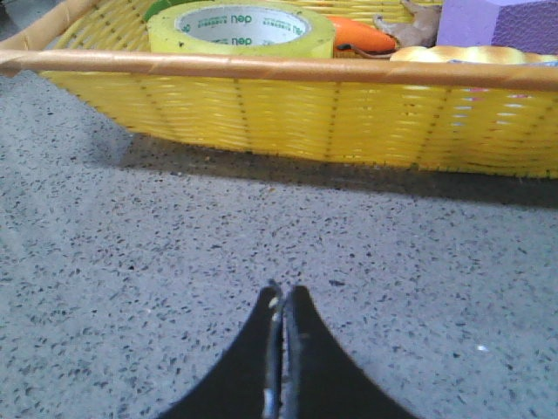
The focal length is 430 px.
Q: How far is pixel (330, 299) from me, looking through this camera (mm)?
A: 169 millimetres.
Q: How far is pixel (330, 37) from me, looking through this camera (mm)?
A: 247 millimetres.
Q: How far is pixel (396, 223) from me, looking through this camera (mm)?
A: 206 millimetres.
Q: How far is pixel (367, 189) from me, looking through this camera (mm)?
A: 227 millimetres.
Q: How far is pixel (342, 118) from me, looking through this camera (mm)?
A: 203 millimetres.
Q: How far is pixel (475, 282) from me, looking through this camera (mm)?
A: 178 millimetres.
